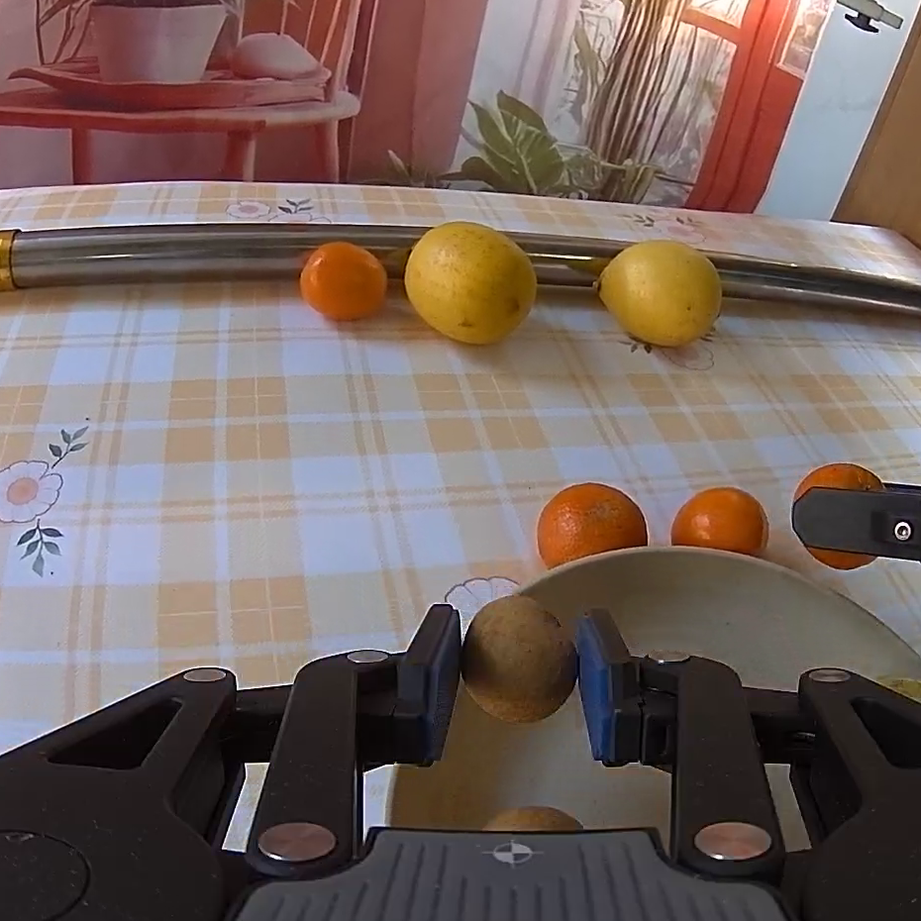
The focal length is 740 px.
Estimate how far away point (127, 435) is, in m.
0.26
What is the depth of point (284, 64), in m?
0.64
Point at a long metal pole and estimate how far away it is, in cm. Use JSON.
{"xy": [95, 254], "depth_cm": 31.0}
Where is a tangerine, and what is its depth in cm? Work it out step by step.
Position in the image: (343, 280)
Edge pixels: (303, 266), (385, 299)
Apparent size = √((385 - 303)² + (299 - 266)²) = 88 px
Real size ≈ 4.1 cm
Depth = focal length × real size / apparent size = 740 × 4.1 / 88 = 34.5 cm
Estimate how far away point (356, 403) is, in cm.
30.1
